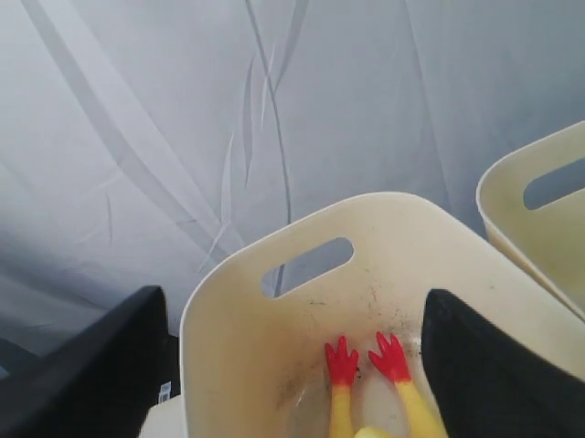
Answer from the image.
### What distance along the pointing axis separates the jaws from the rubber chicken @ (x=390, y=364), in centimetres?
18.5 cm.

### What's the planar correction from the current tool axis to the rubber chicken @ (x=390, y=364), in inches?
Right 3.0 in and down 6.9 in.

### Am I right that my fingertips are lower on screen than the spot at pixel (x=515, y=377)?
No.

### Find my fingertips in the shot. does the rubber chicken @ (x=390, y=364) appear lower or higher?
Lower.

